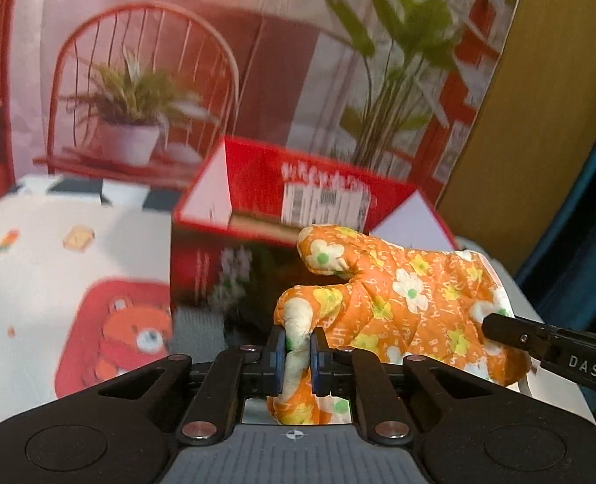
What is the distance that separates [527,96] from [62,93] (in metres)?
0.989

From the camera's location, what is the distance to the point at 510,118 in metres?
0.584

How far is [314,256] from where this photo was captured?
0.204 meters

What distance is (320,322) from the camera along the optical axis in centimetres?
15.3

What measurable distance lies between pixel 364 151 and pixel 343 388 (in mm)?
632

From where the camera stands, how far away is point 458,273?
22.3 cm

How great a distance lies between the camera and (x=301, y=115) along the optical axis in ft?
2.008

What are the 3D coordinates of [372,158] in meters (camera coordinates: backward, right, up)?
(-0.677, 0.160, 0.181)

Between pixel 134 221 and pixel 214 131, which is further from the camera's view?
pixel 214 131

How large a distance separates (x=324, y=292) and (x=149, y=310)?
24.1 cm

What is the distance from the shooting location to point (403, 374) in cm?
9.1

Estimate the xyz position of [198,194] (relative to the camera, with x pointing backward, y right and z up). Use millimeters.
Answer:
(-320, -101, 48)

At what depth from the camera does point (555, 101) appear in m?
0.507

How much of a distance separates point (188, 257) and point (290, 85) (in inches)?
17.19

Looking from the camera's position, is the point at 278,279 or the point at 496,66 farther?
the point at 496,66

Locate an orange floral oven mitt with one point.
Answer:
(393, 306)

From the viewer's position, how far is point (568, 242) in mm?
572
